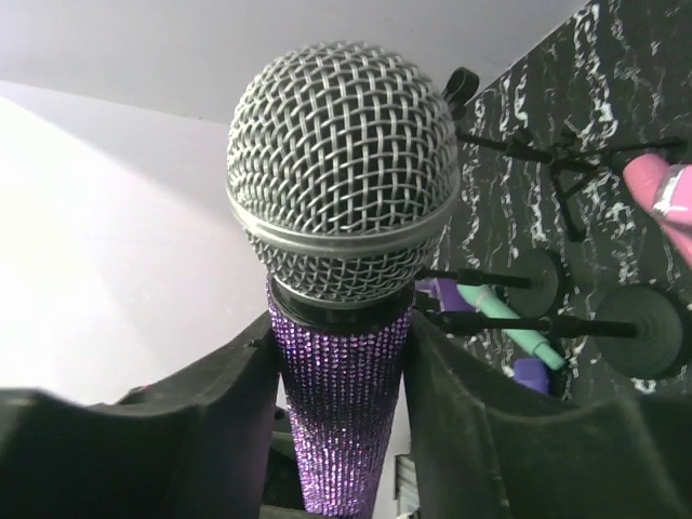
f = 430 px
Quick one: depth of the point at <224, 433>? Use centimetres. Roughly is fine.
8 centimeters
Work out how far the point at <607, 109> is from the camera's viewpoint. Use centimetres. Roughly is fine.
56 centimeters
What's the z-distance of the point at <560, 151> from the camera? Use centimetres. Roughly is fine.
51 centimeters
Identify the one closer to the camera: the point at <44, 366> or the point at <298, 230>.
the point at <298, 230>
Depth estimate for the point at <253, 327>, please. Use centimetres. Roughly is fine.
12 centimeters
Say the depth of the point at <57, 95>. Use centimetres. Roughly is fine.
81 centimeters
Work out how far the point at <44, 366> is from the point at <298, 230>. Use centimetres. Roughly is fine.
84 centimeters
